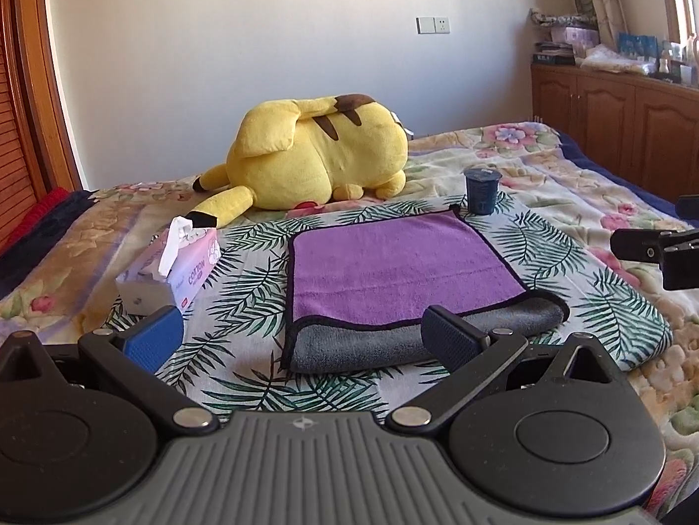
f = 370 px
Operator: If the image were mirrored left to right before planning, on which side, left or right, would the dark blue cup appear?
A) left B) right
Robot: A
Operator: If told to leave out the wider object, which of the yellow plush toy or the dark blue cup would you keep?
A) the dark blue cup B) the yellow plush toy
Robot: A
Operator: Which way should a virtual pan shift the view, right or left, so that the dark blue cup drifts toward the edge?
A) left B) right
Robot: A
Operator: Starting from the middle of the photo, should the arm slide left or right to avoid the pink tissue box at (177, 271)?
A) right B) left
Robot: A
